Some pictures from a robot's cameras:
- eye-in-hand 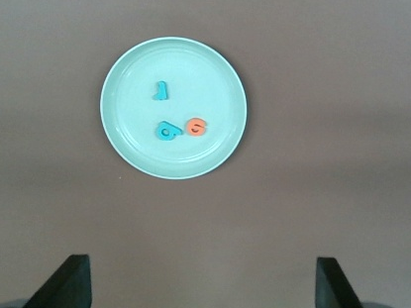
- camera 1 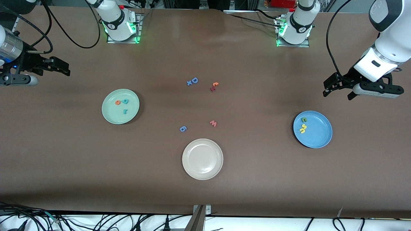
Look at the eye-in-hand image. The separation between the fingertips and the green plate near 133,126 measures 40.7 centimetres.
